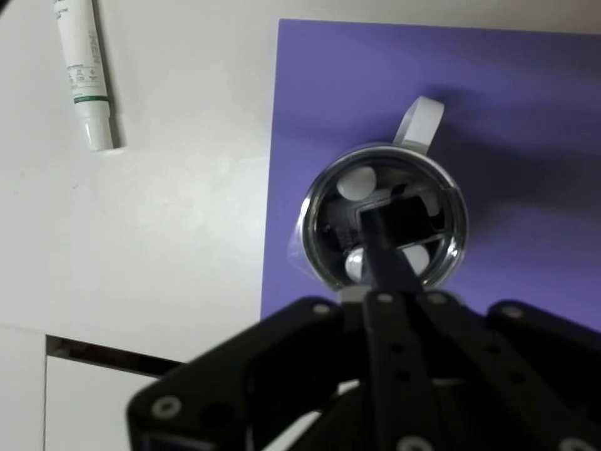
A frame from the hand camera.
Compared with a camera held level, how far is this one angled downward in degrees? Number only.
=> 76
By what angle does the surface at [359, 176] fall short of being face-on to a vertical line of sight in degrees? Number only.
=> 31
